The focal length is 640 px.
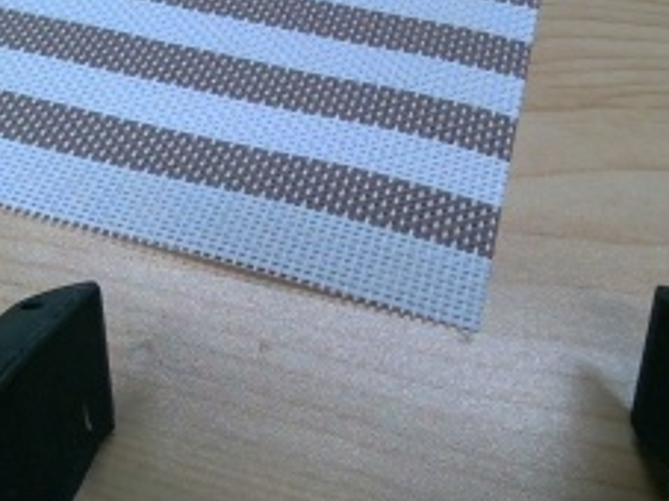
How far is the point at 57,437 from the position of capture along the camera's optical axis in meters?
0.070

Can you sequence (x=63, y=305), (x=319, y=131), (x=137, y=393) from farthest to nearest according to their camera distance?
(x=319, y=131)
(x=137, y=393)
(x=63, y=305)

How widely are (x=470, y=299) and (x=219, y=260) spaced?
0.044m

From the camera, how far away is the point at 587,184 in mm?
124

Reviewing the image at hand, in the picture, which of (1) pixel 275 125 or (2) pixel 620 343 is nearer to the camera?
(2) pixel 620 343

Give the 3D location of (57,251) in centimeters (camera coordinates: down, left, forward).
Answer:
(0.0, 5.0, 11.3)

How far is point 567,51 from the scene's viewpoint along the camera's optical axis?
142mm

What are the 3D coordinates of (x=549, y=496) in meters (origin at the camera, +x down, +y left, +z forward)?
(0.037, -0.032, 0.094)

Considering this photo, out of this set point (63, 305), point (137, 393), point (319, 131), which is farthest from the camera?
point (319, 131)

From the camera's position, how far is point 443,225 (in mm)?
117

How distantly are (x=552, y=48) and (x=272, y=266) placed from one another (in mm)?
81

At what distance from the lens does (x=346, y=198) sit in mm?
120

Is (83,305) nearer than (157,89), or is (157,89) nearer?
(83,305)

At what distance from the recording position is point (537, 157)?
12.7 centimetres

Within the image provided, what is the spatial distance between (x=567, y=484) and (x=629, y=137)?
0.235 feet

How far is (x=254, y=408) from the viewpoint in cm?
10.0

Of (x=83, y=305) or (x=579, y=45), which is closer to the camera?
(x=83, y=305)

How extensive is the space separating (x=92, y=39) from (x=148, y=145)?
0.034 m

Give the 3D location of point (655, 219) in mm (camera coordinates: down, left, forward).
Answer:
(-6, -59, 120)

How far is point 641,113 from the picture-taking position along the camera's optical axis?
133 millimetres

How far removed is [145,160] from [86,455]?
0.062 m

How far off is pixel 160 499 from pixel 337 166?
0.067m

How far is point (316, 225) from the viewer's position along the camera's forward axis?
11.7 centimetres
